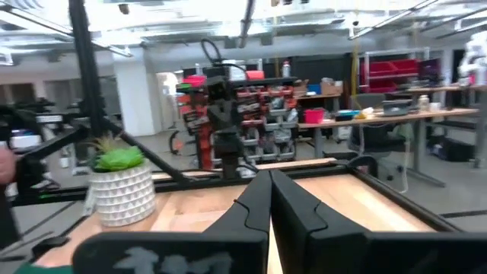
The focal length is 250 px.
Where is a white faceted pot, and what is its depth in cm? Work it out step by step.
Location: (124, 193)
Opposite edges: (119, 171), (128, 224)
Size in pixels = √((128 - 119)² + (224 - 171)²) = 54 px
Physical size ≈ 12.4 cm
Depth = focal length · physical size / size in pixels = 250 · 12.4 / 54 = 57.4 cm
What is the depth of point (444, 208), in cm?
218.4
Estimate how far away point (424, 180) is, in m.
2.859
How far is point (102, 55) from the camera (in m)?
5.064
